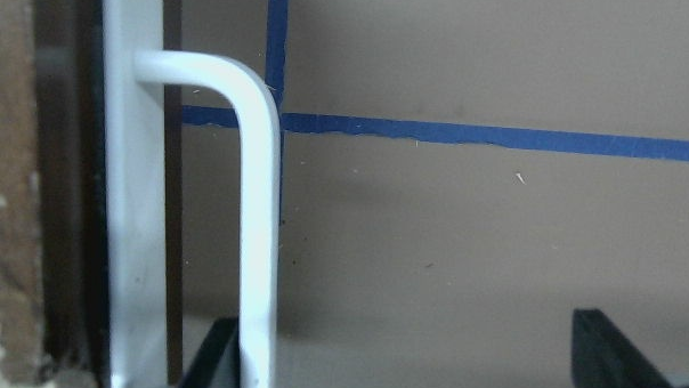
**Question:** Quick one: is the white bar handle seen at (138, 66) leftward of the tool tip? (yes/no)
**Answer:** Yes.

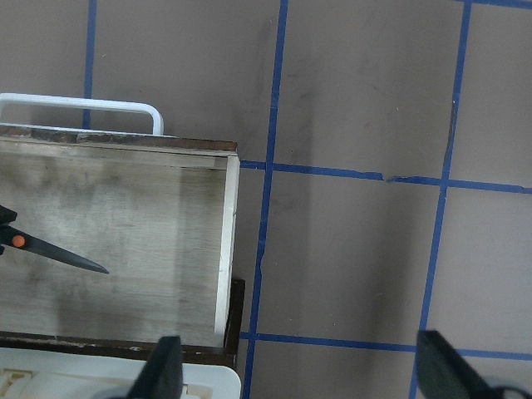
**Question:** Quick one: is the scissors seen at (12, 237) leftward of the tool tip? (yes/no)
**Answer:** Yes.

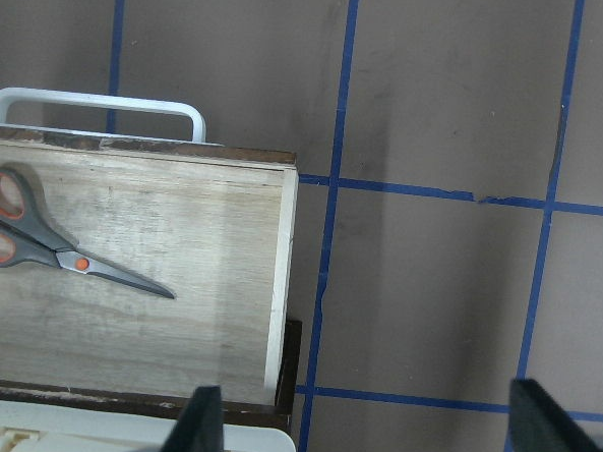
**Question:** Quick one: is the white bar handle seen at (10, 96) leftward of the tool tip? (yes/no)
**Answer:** Yes.

